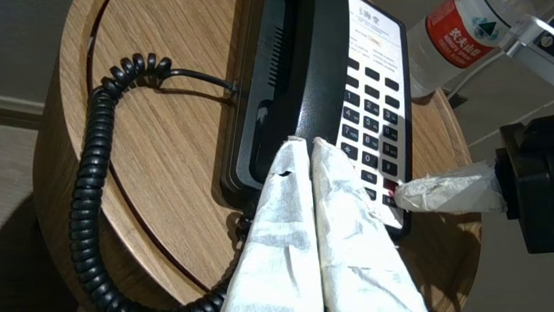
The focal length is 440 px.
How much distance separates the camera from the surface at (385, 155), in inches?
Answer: Approx. 13.5in.
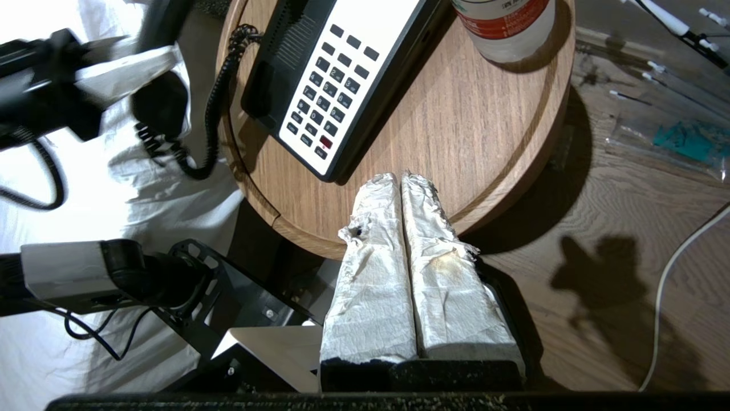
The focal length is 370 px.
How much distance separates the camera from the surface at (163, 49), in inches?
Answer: Approx. 11.9in.
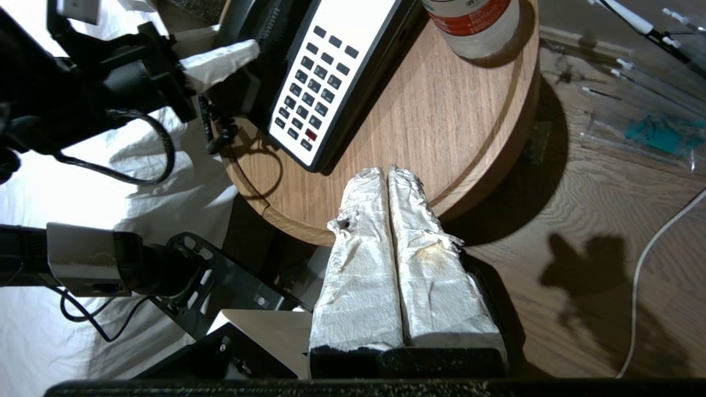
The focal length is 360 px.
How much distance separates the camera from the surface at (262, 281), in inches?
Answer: Approx. 23.9in.
